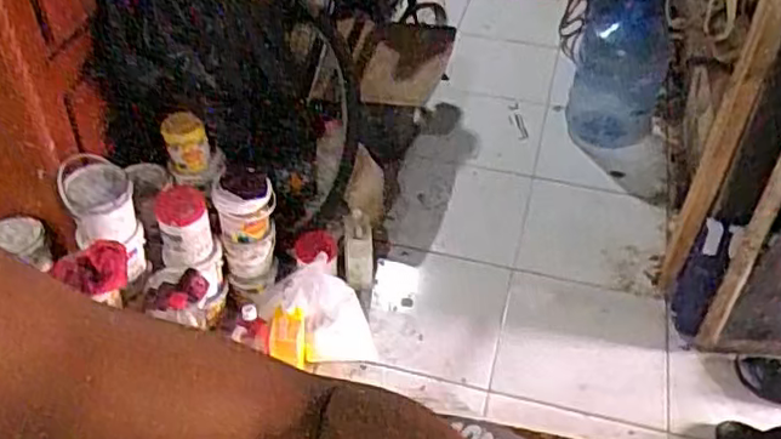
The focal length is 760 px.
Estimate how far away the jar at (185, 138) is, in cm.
176.3
